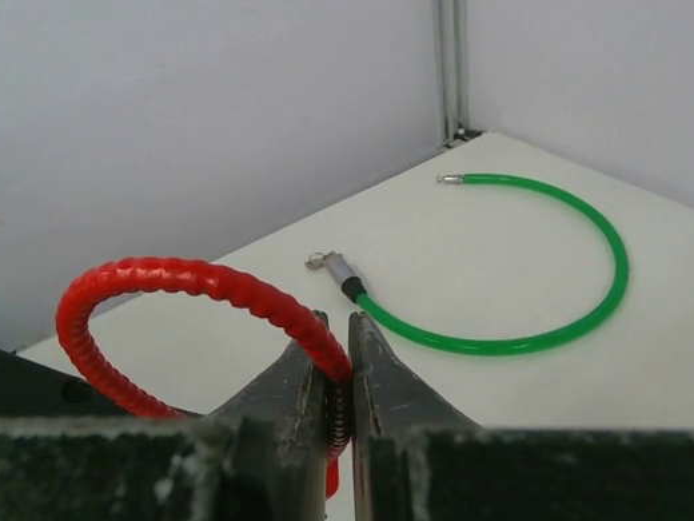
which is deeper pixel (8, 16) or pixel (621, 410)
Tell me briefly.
Pixel (8, 16), I'd say.
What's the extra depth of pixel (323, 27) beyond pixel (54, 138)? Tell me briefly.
By about 11.2cm.
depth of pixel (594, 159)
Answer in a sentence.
That's 68.4cm.
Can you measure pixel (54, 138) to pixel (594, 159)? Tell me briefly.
Around 60.0cm, point to point.
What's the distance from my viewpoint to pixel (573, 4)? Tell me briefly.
About 61.7cm from the camera.
